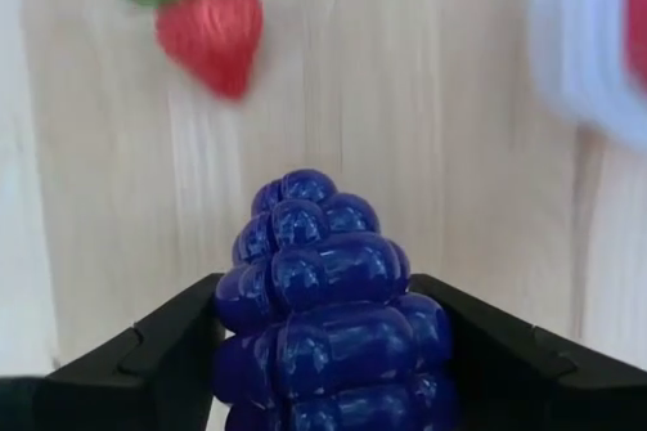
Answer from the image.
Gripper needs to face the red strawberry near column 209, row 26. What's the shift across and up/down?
3.1 centimetres left; 6.7 centimetres up
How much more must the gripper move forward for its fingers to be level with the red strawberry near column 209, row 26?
2.8 centimetres
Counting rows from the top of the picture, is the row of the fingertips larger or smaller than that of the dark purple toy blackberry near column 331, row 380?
smaller
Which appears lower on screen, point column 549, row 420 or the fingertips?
point column 549, row 420
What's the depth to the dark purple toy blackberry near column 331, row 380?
7.1 centimetres
